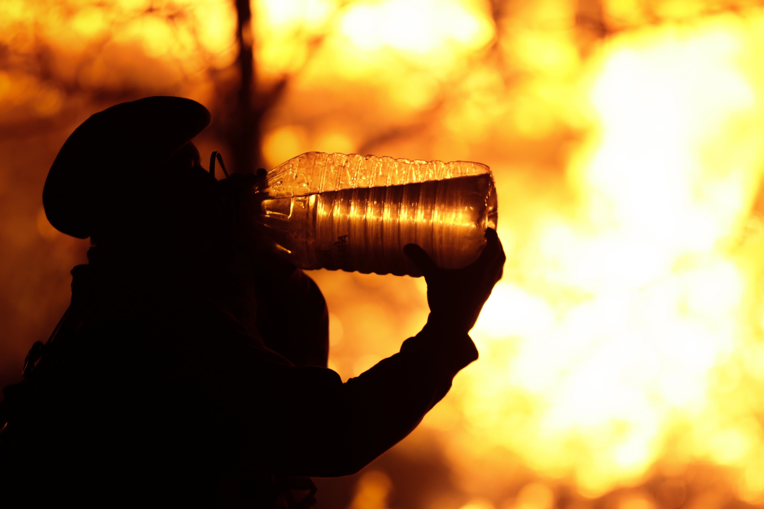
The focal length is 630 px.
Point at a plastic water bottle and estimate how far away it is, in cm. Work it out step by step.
Position in the image: (377, 211)
Opposite edges: (260, 211), (496, 211)
Size in the image = 496 − 260 = 236 px
True size ≈ 28.0 cm
Depth = focal length × true size / size in the image = 630 × 28.0 / 236 = 74.7 cm
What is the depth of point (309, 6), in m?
1.050
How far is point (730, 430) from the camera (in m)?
1.036
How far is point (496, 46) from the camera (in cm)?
99.1
